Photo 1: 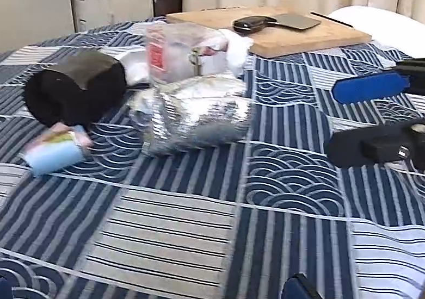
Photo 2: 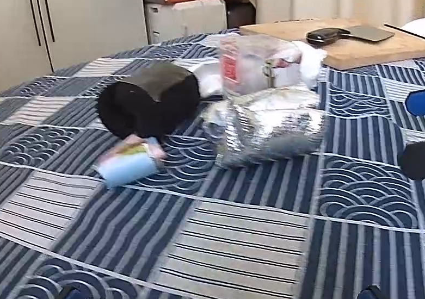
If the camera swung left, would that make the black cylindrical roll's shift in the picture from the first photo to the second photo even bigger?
yes
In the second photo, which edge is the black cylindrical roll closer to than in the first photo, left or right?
right
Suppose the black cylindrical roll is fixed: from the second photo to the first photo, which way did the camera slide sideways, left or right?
right
